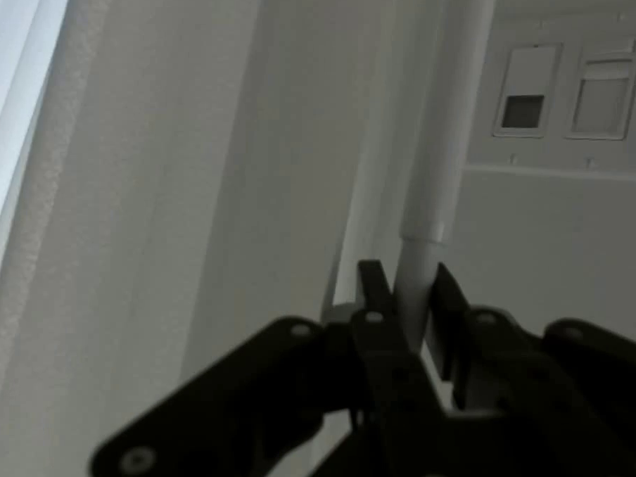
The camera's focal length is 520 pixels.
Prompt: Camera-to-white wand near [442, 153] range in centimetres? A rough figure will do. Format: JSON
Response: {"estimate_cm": 15}

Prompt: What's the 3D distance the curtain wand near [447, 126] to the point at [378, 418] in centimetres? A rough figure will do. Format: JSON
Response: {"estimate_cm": 9}

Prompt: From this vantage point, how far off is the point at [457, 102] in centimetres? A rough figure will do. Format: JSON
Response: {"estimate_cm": 15}

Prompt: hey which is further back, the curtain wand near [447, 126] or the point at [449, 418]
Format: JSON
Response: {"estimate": "curtain wand near [447, 126]"}

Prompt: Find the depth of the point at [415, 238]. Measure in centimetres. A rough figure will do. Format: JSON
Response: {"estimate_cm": 15}

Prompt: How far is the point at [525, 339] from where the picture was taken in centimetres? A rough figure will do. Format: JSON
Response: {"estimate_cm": 12}

